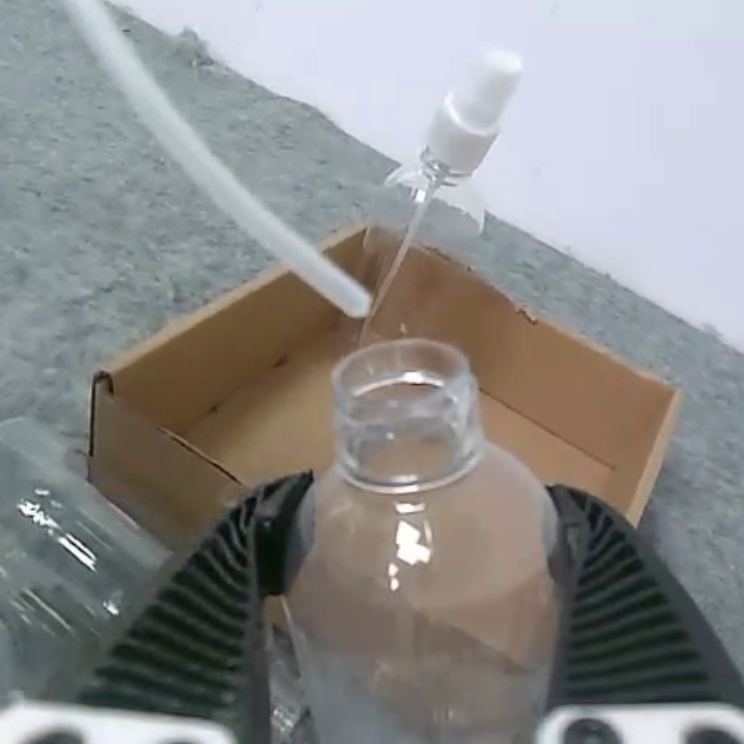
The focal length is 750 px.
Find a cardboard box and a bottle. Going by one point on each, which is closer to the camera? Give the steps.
Cardboard box: pixel (214, 409), depth ≈ 27.5 cm
Bottle: pixel (421, 601), depth ≈ 10.2 cm
Compare the depths: 10.2 < 27.5
Closer: bottle
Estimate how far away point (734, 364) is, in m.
0.39
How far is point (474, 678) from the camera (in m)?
0.10
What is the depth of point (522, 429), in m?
0.31
